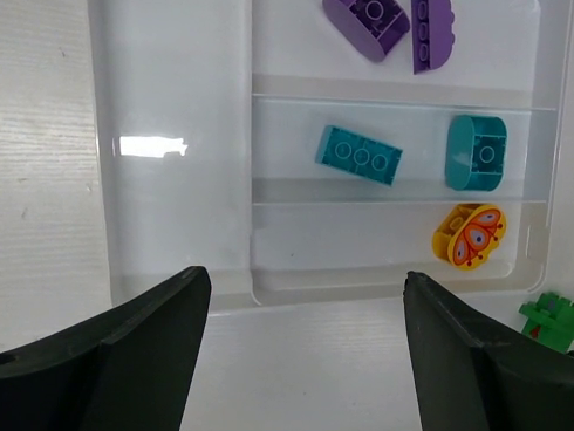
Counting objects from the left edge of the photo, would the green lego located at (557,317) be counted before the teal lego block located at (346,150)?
no

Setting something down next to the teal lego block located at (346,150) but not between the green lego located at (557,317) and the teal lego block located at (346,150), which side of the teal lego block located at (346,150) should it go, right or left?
left

